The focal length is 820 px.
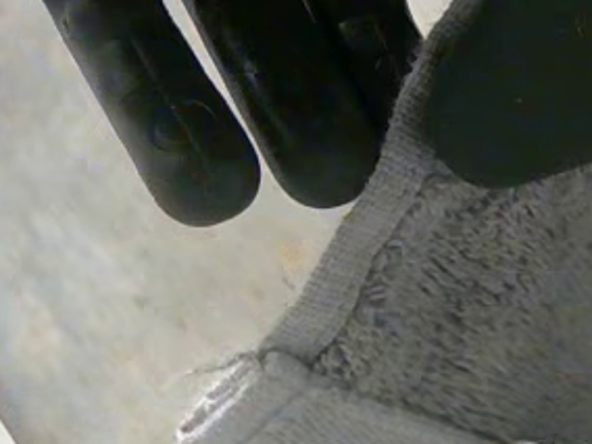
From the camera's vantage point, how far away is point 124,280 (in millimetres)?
667

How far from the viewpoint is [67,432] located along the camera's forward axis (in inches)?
26.60

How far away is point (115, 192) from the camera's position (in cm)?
67.9

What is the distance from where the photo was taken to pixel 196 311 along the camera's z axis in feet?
2.072

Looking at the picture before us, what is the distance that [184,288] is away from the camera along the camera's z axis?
2.098ft

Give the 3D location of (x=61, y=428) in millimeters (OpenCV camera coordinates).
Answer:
(-181, 162, 679)

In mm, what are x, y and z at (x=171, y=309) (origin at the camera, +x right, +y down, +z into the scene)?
(-92, 66, 643)

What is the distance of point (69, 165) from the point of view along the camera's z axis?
0.705m

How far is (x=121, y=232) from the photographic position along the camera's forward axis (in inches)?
26.50

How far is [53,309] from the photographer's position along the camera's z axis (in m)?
0.698

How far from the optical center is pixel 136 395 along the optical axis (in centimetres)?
64.9
